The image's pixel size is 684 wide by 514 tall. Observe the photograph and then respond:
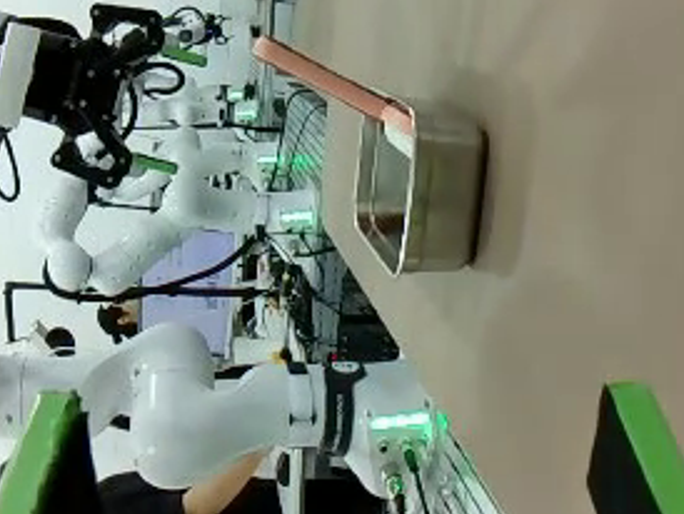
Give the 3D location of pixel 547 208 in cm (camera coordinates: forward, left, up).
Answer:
(52.7, -12.2, 2.8)

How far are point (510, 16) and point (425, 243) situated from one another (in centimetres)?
16.7

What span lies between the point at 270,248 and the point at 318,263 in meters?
0.167

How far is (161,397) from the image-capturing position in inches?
41.60

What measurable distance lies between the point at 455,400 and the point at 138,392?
0.516 metres

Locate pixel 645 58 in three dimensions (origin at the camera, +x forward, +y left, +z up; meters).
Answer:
(0.417, -0.148, 0.095)

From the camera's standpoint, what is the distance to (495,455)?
593 millimetres

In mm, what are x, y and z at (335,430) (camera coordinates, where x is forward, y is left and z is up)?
(1158, 9, -225)

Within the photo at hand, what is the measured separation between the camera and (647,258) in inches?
16.27

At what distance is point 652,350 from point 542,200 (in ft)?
0.508

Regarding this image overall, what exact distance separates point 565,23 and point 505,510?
0.310 m

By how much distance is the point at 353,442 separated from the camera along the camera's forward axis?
117.0cm

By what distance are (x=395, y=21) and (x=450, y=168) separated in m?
0.339

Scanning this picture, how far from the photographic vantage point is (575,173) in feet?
1.620

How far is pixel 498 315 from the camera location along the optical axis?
0.606 metres

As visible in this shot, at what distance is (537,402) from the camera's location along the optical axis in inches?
20.95

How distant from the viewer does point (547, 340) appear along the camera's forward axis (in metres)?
0.524

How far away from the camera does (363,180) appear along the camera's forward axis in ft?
2.600
